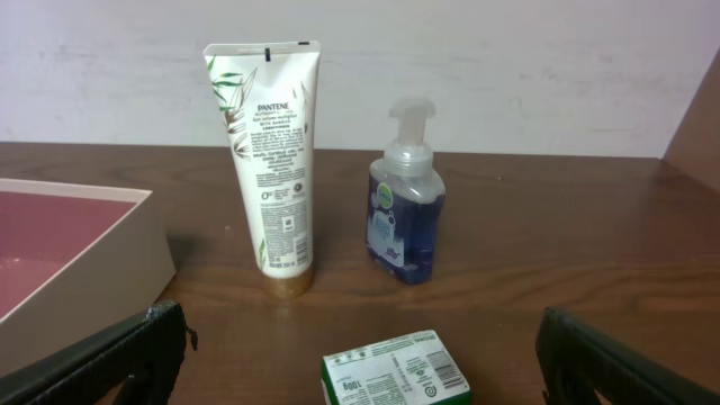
- Shift the hand to face the Pantene tube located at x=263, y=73: how much over and up or down? A rough figure will do.
- 6 centimetres left / 5 centimetres up
- Distance from the jaw tips to the Pantene tube along the approach axis? A rough figure will do.
- 18 centimetres
- Along the approach direction, how far must the gripper still advance to reach the box located at x=88, y=270? A rough figure will do.
- 12 centimetres
- How far in front of the end effector tip, along its axis, is the bottle located at x=406, y=195? A rough figure will do.
- 21 centimetres
- Is the tool tip left of the box located at x=88, y=270?
- Nope
